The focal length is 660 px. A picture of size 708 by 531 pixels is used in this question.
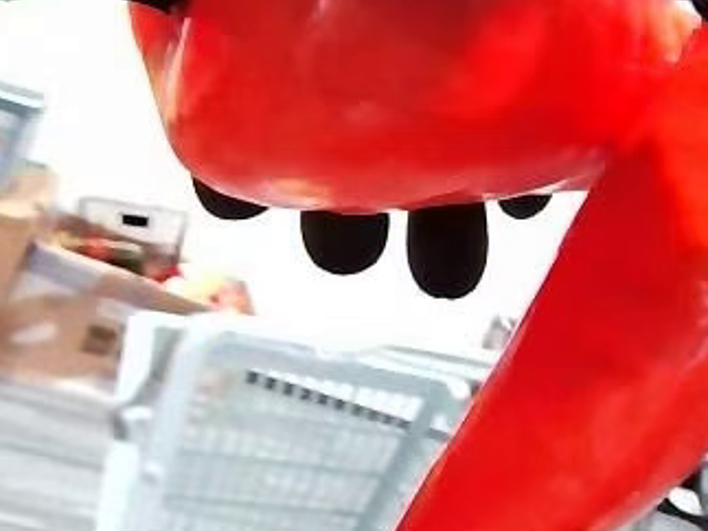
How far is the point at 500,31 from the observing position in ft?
0.269

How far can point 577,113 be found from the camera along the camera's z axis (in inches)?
3.83

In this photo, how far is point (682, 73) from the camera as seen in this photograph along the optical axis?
0.098 metres

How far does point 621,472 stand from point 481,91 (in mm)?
58

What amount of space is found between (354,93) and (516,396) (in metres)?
0.075

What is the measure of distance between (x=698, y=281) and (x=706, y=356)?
0.048ft

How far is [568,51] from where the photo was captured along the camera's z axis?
9.1 centimetres

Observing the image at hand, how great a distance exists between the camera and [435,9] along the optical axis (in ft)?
0.256

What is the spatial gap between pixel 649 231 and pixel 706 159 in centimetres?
2.2

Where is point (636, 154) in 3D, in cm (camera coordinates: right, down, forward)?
(5.4, -2.1, 11.9)

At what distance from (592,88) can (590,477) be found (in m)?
0.058

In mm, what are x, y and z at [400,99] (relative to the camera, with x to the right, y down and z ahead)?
(6, -21, 82)

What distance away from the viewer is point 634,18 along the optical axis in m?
0.100

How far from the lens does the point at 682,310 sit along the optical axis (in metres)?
0.105

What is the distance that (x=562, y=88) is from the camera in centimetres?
9.3

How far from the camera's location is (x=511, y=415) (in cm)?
12.5

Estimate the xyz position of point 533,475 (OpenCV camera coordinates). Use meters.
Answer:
(0.027, 0.031, 0.098)

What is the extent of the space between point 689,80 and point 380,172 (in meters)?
0.050
